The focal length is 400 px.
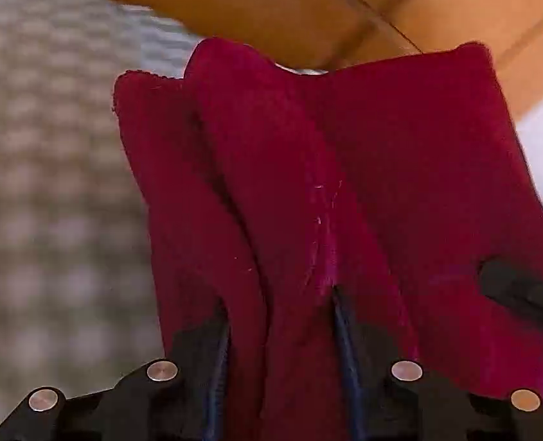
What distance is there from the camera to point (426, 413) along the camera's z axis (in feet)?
0.211

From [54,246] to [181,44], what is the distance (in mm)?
271

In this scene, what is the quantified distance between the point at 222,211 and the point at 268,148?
2.6 centimetres

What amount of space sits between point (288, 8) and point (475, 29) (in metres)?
0.405

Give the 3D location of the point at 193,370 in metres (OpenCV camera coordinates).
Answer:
(-0.017, 0.034, 0.084)

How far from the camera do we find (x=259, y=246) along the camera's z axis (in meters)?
0.117

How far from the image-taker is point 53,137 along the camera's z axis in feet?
0.695

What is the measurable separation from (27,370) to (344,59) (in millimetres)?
612

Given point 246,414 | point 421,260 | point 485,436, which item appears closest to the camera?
point 485,436

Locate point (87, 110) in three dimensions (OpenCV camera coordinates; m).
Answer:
(-0.126, -0.073, 0.242)

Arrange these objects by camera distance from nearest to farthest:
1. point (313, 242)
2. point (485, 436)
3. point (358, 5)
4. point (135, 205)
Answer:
point (485, 436)
point (313, 242)
point (135, 205)
point (358, 5)

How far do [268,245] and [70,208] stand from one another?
0.137 meters

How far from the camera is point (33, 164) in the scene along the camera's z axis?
193 millimetres

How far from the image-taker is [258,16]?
0.476m

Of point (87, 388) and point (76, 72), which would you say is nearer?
point (87, 388)

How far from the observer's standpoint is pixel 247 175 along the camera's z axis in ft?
0.407

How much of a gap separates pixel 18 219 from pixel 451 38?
73.8cm

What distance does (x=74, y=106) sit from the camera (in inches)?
9.26

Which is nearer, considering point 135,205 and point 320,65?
point 135,205

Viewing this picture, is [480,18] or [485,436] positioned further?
[480,18]

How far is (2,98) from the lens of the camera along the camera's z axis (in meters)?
0.197

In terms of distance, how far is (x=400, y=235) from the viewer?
149mm

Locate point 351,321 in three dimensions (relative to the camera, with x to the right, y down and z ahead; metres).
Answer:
(0.021, 0.026, 0.099)
